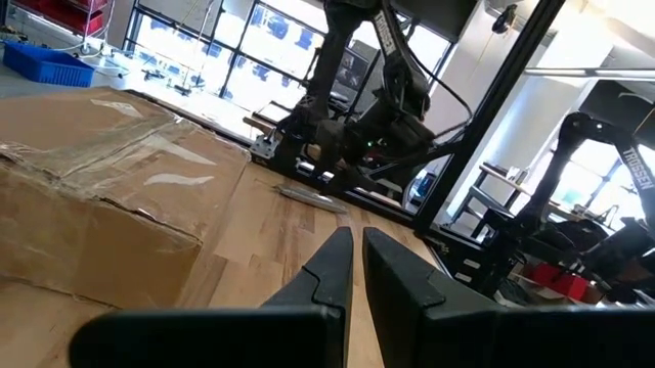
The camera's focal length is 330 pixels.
Question: How big is the sideways gap from the hand to the brown cardboard box at (119,175), and which way (meters)? No need to be exact. Just the number. Positive means right.
Answer: -0.19

